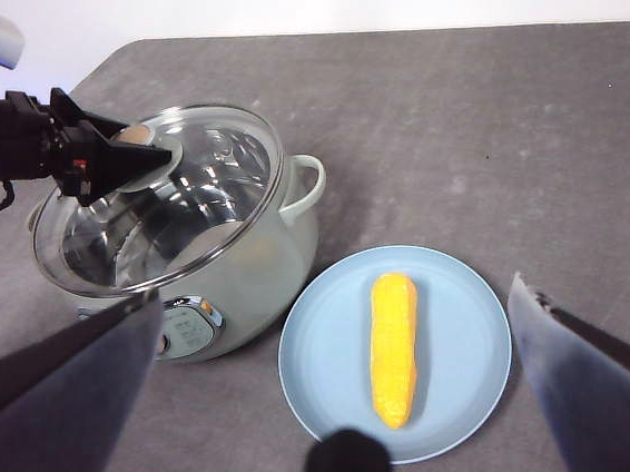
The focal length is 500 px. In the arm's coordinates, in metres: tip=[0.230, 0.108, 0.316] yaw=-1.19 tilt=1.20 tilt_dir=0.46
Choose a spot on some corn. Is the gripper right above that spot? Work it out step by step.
Corn: pixel (393, 348)
Going straight down, the gripper lands: below the image
Error right in the image: about -0.007 m
Error up in the image: about 0.139 m
Image right, in the arm's axes = (cos(yaw), sin(yaw)) = (cos(-1.19), sin(-1.19)) = (0.372, -0.928)
Image up, in the arm's axes = (-sin(yaw), cos(yaw)) = (0.928, 0.372)
Move = error right * image right + error up * image up = -0.007 * (0.372, -0.928) + 0.139 * (0.928, 0.372) = (0.126, 0.058) m
Target = tip + move = (0.230, 0.108) + (0.126, 0.058) = (0.356, 0.166) m
Length of the move = sqrt(0.126^2 + 0.058^2) = 0.139 m
Lined up (within 0.02 m)? 0.139 >= 0.02, so no
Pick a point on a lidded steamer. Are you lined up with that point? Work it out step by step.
Lidded steamer: pixel (255, 273)
Going straight down, the gripper lands: below the image
Error right in the image: about -0.115 m
Error up in the image: about 0.192 m
Image right, in the arm's axes = (cos(yaw), sin(yaw)) = (cos(-1.19), sin(-1.19)) = (0.372, -0.928)
Image up, in the arm's axes = (-sin(yaw), cos(yaw)) = (0.928, 0.372)
Move = error right * image right + error up * image up = -0.115 * (0.372, -0.928) + 0.192 * (0.928, 0.372) = (0.135, 0.178) m
Target = tip + move = (0.230, 0.108) + (0.135, 0.178) = (0.365, 0.286) m
Length of the move = sqrt(0.135^2 + 0.178^2) = 0.223 m
Lined up (within 0.02 m)? 0.223 >= 0.02, so no
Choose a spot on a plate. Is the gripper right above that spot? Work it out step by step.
Plate: pixel (465, 384)
Going straight down, the gripper lands: below the image
Error right in the image: about 0.047 m
Error up in the image: about 0.119 m
Image right, in the arm's axes = (cos(yaw), sin(yaw)) = (cos(-1.19), sin(-1.19)) = (0.372, -0.928)
Image up, in the arm's axes = (-sin(yaw), cos(yaw)) = (0.928, 0.372)
Move = error right * image right + error up * image up = 0.047 * (0.372, -0.928) + 0.119 * (0.928, 0.372) = (0.128, 0.001) m
Target = tip + move = (0.230, 0.108) + (0.128, 0.001) = (0.358, 0.109) m
Length of the move = sqrt(0.128^2 + 0.001^2) = 0.128 m
Lined up (within 0.02 m)? 0.128 >= 0.02, so no
